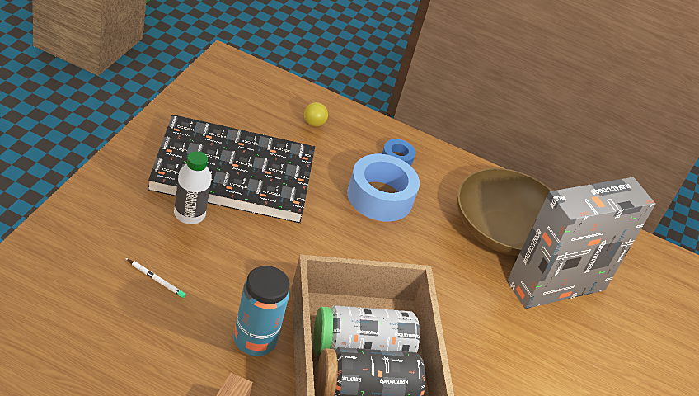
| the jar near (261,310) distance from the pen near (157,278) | 0.21 m. |
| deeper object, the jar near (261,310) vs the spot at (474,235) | The spot at (474,235). |
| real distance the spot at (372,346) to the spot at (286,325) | 0.14 m. |
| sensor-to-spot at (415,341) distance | 1.41 m. |
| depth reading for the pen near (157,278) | 1.47 m. |
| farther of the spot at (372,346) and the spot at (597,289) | The spot at (597,289). |
